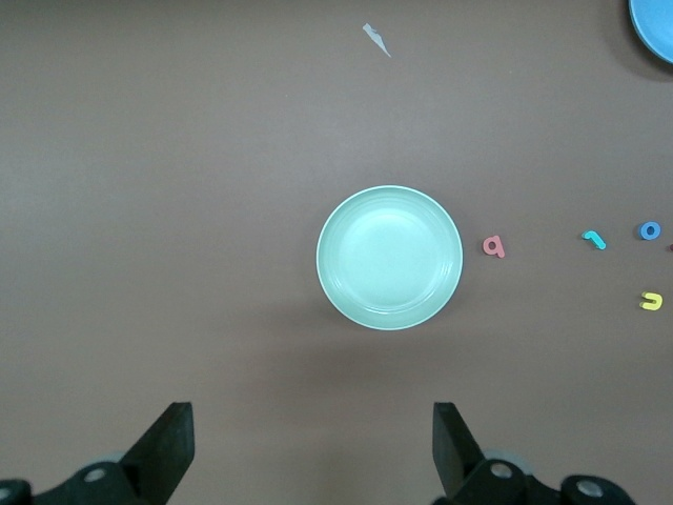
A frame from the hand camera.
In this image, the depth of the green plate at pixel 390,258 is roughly 56.7 cm.
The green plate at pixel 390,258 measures 19.7 cm across.
